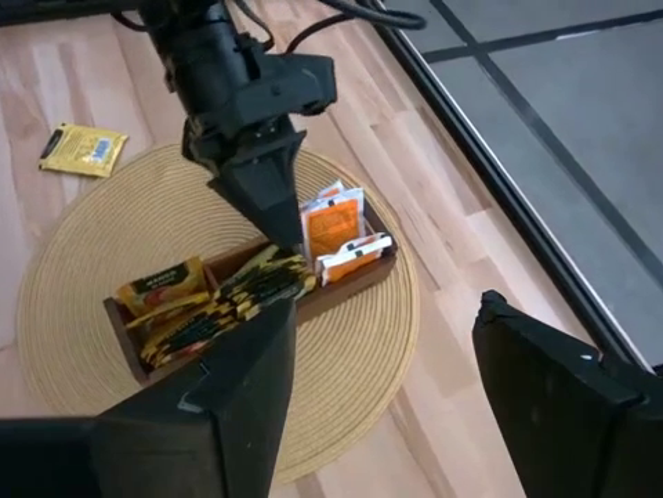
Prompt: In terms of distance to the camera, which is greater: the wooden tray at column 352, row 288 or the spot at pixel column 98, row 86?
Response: spot at pixel column 98, row 86

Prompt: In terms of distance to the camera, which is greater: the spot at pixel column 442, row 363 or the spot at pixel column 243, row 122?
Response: spot at pixel column 442, row 363

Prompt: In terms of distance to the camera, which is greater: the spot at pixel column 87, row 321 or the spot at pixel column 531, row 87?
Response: spot at pixel column 531, row 87

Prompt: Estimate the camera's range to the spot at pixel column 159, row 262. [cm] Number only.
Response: 44.5

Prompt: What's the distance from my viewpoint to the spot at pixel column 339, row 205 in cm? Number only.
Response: 41.1

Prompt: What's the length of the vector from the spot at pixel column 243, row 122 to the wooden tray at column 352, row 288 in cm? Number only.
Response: 22.3

